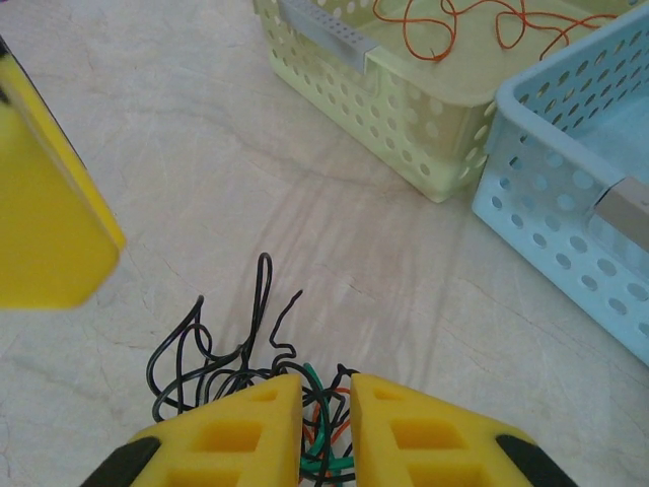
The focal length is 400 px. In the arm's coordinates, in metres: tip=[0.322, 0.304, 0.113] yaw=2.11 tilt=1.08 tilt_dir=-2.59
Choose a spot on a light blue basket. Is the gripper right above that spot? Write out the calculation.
Light blue basket: pixel (564, 190)
Spot straight below the gripper: (329, 451)
Offset right in the image ~ 0.102 m
Offset up in the image ~ 0.092 m
Image right, in the arm's axes = (cos(yaw), sin(yaw)) = (cos(2.11), sin(2.11)) = (-0.513, 0.858)
Image up, in the arm's axes = (-sin(yaw), cos(yaw)) = (-0.858, -0.513)
Move = offset right * image right + offset up * image up = 0.102 * (-0.513, 0.858) + 0.092 * (-0.858, -0.513) = (-0.131, 0.040) m
Target = tip + move = (0.322, 0.304) + (-0.131, 0.040) = (0.191, 0.344) m
Distance to move = sqrt((-0.131)**2 + 0.040**2) = 0.137 m
Lined up (within 0.02 m)? 0.137 >= 0.02, so no
